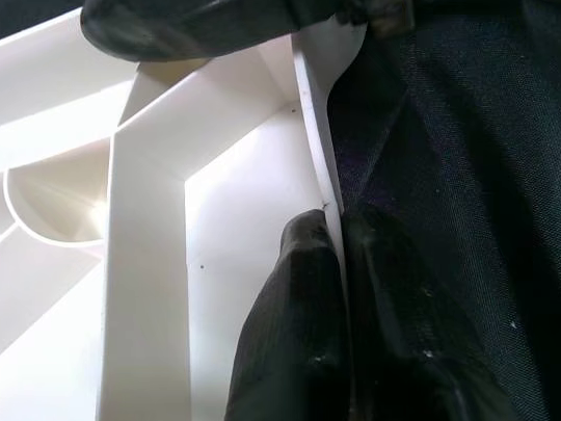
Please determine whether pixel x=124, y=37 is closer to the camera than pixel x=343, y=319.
no
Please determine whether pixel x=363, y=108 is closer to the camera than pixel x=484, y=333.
no
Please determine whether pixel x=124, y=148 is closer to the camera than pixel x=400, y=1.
no
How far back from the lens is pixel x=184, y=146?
Looking through the camera, pixel x=184, y=146 is about 137 mm away.
